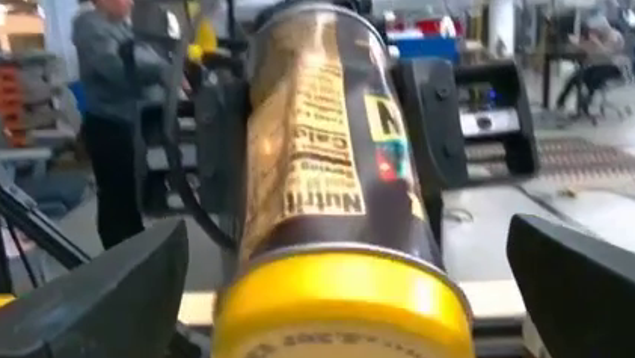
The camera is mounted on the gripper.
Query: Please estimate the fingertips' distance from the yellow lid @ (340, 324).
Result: 3.3 cm.
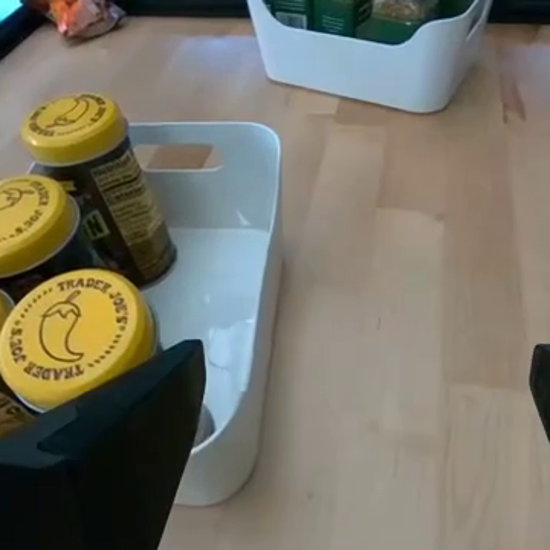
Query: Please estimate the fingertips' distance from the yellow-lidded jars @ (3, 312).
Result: 13.2 cm.
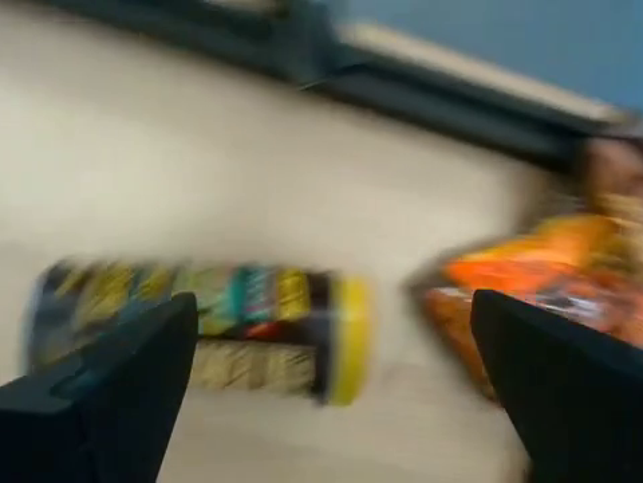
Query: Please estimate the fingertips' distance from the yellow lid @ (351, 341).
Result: 5.5 cm.
